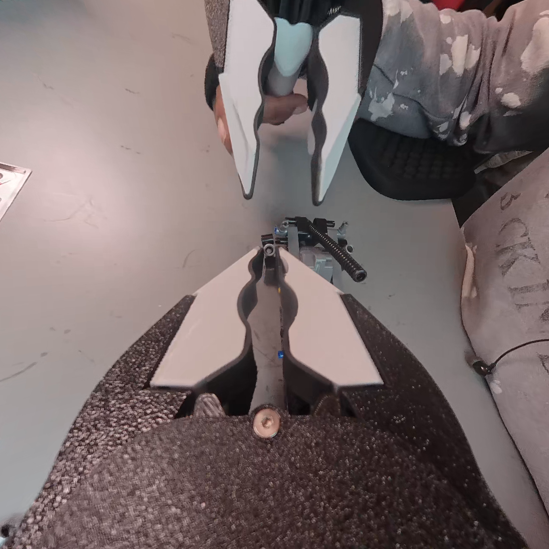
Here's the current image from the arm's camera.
How far is the surface at (103, 23) located from the surface at (474, 307)?
[1] 348 millimetres
[2] 239 millimetres
[3] 505 millimetres
[4] 165 millimetres
-> 3
Estimate the camera's range to the surface at (131, 221).
[1] 124 millimetres
[2] 296 millimetres
[3] 192 millimetres
-> 3
What's the range from the camera to the surface at (246, 409)?
[1] 293 millimetres
[2] 95 millimetres
[3] 167 millimetres
[4] 516 millimetres
-> 3
Along the viewing direction, how far away is the surface at (277, 128)?
[1] 191 millimetres
[2] 273 millimetres
[3] 133 millimetres
[4] 392 millimetres
-> 2
